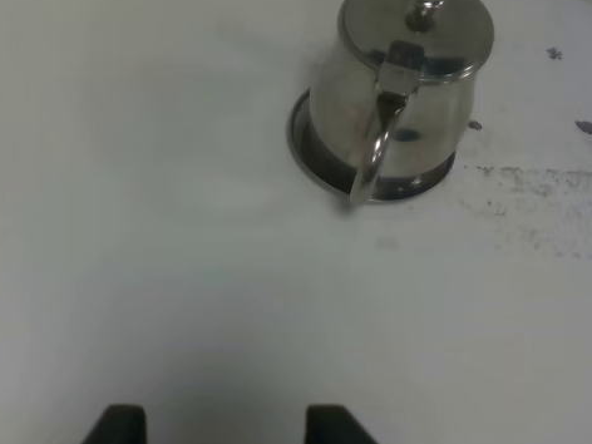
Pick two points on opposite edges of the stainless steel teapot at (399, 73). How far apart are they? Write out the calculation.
True size ≈ 7.3 cm
Edge pixels: (336, 45), (471, 106)
Apparent size = √((471 − 336)² + (106 − 45)²) = 148 px
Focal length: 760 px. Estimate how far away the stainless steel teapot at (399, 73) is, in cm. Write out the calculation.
Depth = focal length × true size ÷ apparent size = 760 × 7.3 ÷ 148 = 37.5 cm
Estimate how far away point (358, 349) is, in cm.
36.5
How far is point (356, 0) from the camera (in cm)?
36.3
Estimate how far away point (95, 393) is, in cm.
34.9
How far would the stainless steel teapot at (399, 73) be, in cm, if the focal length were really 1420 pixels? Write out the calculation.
Depth = focal length × true size ÷ apparent size = 1420 × 7.3 ÷ 148 = 70.0 cm
